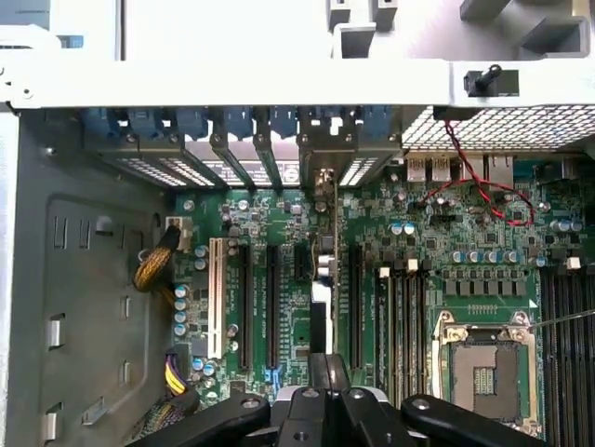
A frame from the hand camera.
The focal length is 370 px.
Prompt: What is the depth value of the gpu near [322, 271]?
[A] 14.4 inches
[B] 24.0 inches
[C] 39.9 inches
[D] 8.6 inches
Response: D

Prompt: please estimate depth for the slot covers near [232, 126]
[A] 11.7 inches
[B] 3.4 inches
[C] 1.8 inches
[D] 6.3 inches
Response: D

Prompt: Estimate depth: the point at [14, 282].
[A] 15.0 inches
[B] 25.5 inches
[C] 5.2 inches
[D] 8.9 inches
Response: C

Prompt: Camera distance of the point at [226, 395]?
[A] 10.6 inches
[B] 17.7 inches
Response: A

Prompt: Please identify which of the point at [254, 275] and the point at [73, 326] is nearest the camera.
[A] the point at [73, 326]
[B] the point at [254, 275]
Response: A

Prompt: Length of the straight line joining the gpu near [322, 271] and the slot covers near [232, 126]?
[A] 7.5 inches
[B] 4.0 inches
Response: B

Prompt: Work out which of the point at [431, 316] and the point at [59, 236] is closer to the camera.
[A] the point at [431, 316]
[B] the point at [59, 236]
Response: B

